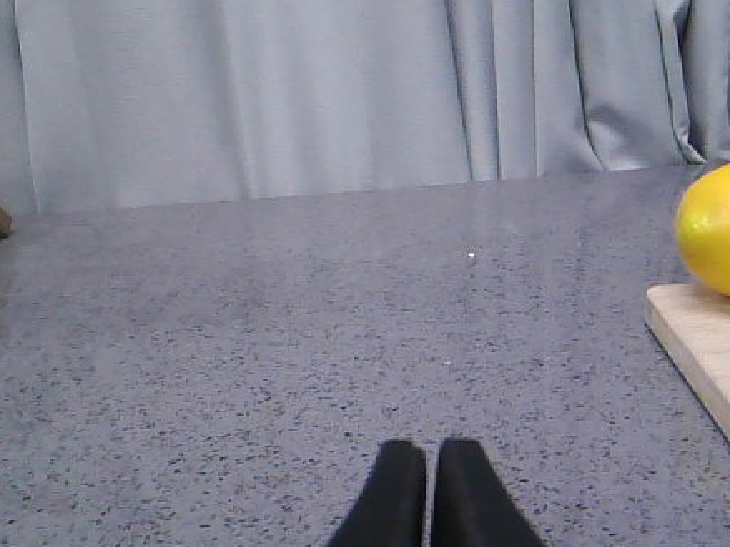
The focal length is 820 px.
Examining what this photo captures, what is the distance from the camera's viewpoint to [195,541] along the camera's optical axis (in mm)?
282

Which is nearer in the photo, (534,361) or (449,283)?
(534,361)

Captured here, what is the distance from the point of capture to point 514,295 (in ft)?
1.51

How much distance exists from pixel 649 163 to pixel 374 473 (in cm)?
67.1

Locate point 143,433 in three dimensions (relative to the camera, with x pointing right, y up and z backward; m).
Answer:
(-0.092, -0.067, -0.355)

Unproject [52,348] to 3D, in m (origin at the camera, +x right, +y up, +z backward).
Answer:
(-0.165, -0.040, -0.454)

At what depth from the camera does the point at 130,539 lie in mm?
287

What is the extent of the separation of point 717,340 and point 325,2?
1.530ft

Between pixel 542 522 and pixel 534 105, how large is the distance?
1.597 ft

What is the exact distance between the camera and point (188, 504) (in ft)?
0.99

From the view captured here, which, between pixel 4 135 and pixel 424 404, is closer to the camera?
pixel 424 404

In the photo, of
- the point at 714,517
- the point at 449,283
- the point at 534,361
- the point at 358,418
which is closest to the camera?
the point at 714,517

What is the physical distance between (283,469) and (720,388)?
0.552 feet

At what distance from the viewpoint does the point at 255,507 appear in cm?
29.5

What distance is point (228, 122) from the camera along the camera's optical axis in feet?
2.37

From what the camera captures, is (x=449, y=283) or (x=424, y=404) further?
(x=449, y=283)

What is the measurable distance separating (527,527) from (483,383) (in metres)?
0.28

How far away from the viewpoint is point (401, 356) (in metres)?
0.40

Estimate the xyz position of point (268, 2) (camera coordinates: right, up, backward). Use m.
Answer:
(-0.080, 0.227, -0.696)

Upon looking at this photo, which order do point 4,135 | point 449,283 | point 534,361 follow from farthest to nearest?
point 4,135
point 449,283
point 534,361

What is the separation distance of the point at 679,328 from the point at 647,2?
0.39 m

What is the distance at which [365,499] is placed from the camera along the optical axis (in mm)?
94

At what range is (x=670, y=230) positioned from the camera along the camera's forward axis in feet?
1.77
